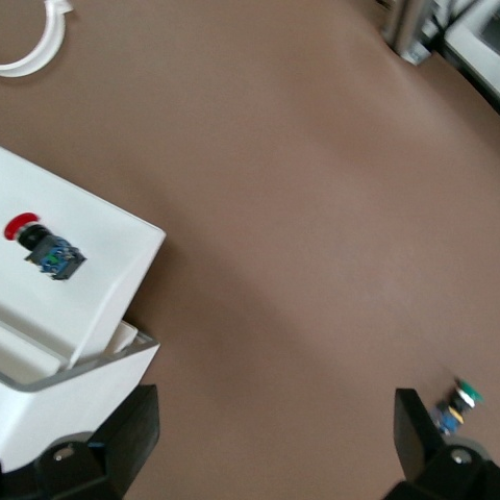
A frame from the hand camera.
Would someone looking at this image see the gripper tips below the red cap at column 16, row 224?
Yes.
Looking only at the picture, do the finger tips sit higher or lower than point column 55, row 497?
The finger tips are higher in the picture.
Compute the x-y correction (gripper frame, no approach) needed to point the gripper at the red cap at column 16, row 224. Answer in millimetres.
Shift 302 millimetres to the left and 58 millimetres up.
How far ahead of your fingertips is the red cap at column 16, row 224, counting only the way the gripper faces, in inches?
11.0 inches more.
